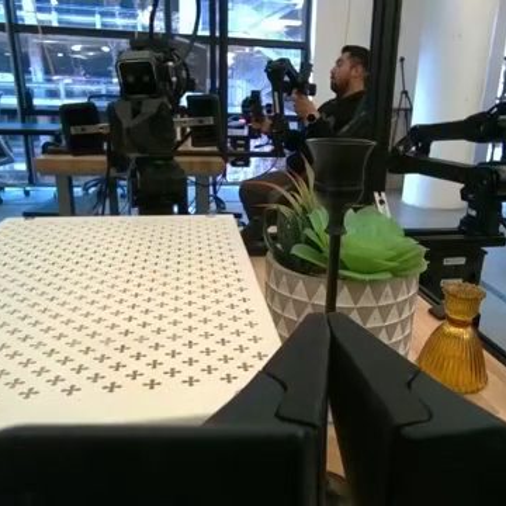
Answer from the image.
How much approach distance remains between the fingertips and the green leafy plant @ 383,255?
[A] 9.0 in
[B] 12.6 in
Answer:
A
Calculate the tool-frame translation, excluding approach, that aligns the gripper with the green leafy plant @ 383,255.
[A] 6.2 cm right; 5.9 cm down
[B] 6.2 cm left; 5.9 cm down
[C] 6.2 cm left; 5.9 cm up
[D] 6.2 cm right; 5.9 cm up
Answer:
A
